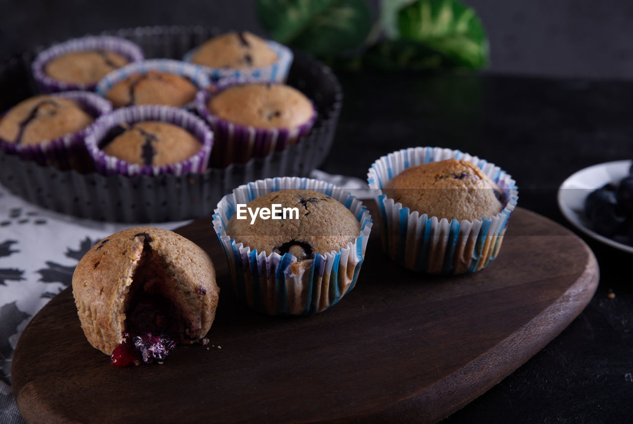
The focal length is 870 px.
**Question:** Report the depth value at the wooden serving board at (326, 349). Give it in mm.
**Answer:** That's 388 mm.

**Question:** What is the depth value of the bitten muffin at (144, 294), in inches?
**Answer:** The bitten muffin at (144, 294) sits about 15.4 in away.

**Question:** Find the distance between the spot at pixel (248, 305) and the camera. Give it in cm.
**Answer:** Maybe 41.4 cm.

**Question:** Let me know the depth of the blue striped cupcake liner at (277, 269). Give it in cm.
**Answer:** Around 39.0 cm.

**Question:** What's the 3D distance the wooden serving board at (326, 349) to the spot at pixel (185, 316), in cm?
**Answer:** It's about 6.5 cm.

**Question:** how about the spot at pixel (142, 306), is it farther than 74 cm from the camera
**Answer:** no

